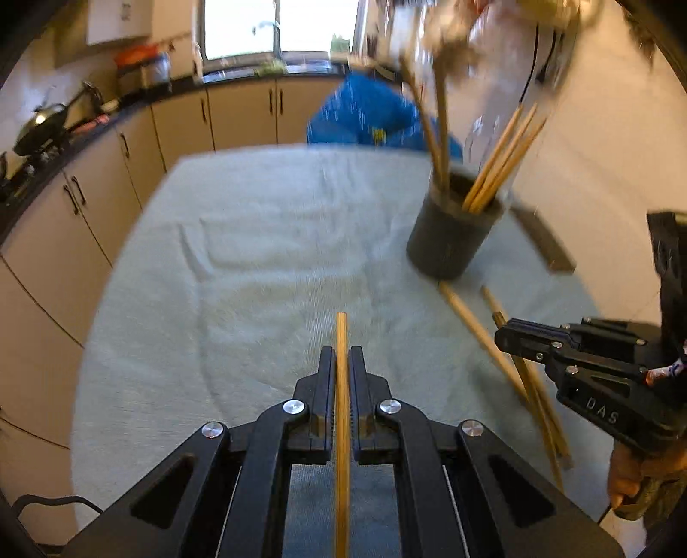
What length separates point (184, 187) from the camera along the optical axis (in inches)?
13.92

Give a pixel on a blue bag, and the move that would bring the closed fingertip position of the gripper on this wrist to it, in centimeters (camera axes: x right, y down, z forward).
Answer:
[369,116], offset (8.4, -54.4, 54.2)

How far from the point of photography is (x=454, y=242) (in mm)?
246

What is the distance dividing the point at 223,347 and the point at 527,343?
0.762 feet

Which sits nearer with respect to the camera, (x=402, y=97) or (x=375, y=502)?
(x=375, y=502)

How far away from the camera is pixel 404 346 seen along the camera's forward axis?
22.9cm

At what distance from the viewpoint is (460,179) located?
10.10 inches

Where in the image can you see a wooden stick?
(341, 335)

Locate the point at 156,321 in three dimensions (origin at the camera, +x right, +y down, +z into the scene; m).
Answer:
(-0.182, 0.035, 0.211)

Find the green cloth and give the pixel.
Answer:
(266,266)

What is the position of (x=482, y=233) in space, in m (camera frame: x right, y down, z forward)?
(0.144, -0.054, 0.239)

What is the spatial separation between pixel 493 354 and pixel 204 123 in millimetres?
1555

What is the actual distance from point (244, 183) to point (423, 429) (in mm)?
403

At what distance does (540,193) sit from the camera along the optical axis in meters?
0.498

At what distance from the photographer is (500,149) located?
226mm

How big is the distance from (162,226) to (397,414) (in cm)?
36.4

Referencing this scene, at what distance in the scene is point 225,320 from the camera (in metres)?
0.224

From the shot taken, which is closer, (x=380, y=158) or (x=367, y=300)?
(x=367, y=300)

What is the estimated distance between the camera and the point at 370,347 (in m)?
0.225

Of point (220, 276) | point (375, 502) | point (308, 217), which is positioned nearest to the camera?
point (375, 502)
